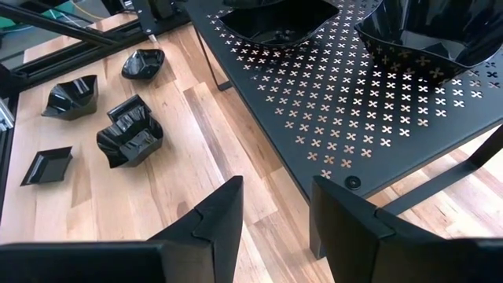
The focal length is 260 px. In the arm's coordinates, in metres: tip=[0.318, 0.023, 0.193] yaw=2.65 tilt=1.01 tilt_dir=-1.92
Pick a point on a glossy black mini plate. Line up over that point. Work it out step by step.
Glossy black mini plate: at (278, 24)
Where the gripper would land: (308, 269)
Error right in the image: about 0.003 m
Error up in the image: about 0.200 m
Image right, in the arm's axes = (cos(yaw), sin(yaw)) = (cos(2.65), sin(2.65)) = (-0.882, 0.472)
Image up, in the arm's axes = (-sin(yaw), cos(yaw)) = (-0.472, -0.882)
Move = error right * image right + error up * image up = 0.003 * (-0.882, 0.472) + 0.200 * (-0.472, -0.882) = (-0.097, -0.175) m
Goal = tip + move = (0.318, 0.023) + (-0.097, -0.175) = (0.221, -0.152) m
Distance to move = sqrt((-0.097)^2 + (-0.175)^2) = 0.200 m
Lined up before moving (within 0.02 m)? 0.200 >= 0.02, so no
